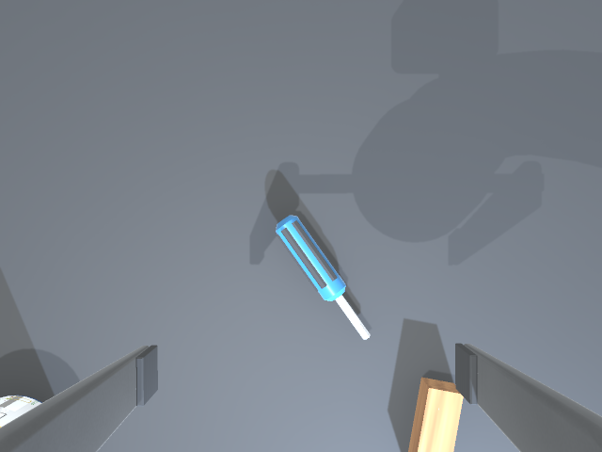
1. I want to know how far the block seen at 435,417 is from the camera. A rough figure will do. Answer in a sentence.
Measured from the camera, the block seen at 435,417 is 27 cm away.
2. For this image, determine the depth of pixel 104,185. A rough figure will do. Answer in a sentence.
The camera sees pixel 104,185 at a depth of 29 cm.
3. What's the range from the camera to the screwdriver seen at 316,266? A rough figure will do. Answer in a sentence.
The screwdriver seen at 316,266 lies at roughly 27 cm from the camera.
